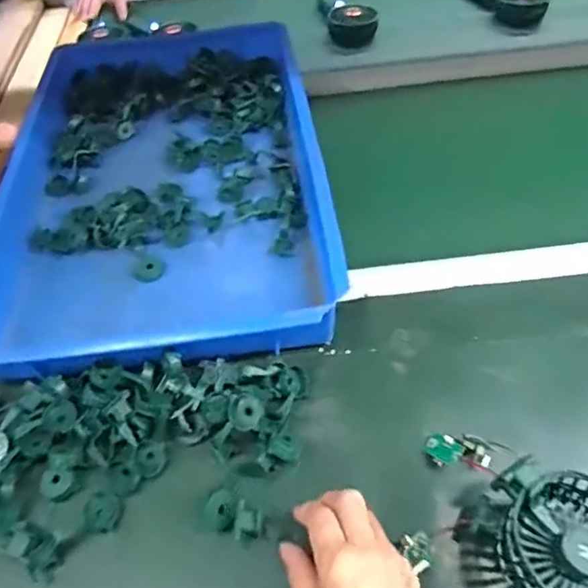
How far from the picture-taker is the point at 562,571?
0.41 m

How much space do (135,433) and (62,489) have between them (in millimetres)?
73

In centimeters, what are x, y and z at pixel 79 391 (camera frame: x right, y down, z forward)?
(-19.9, 8.5, 50.3)

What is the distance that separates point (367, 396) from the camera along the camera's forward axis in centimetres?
52.1

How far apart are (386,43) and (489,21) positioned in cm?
18.5

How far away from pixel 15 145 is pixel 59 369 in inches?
12.71

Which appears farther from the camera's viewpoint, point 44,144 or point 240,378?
point 44,144

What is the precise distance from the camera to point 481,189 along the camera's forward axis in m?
0.74

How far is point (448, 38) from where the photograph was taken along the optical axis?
936 millimetres

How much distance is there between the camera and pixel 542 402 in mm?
536

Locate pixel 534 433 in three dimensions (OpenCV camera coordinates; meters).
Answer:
(0.213, 0.118, 0.528)

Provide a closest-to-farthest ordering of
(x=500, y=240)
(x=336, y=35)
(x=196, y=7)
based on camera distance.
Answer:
(x=500, y=240)
(x=336, y=35)
(x=196, y=7)

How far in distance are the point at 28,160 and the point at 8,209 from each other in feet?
0.30

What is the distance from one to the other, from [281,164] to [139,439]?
353 mm

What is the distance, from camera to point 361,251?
25.49 inches

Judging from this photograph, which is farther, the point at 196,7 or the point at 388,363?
the point at 196,7

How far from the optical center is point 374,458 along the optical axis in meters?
0.49

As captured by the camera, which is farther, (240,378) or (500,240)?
(500,240)

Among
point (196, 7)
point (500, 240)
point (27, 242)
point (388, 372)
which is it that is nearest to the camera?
point (388, 372)

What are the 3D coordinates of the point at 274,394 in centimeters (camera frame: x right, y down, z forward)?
(-2.0, 8.6, 51.1)

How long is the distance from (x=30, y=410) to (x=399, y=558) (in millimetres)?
330

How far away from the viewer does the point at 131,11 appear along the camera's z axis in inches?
37.77

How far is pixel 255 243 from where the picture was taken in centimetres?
61.6
